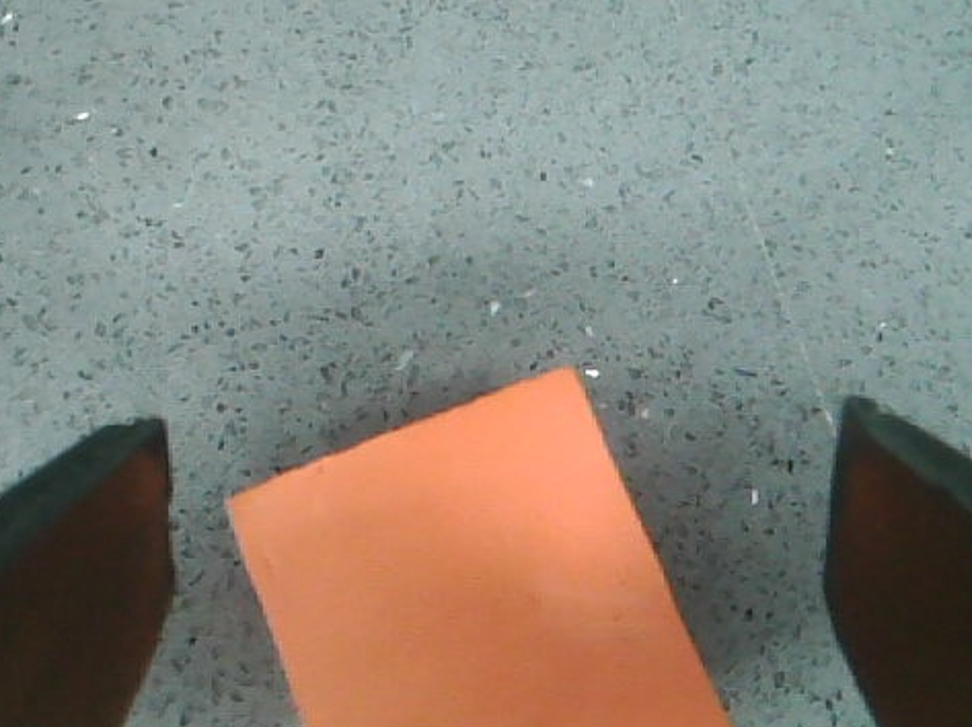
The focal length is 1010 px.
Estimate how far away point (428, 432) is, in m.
0.161
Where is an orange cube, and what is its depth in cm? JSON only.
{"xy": [479, 606], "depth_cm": 15.1}
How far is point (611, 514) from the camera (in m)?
0.160
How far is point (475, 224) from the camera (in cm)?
24.5
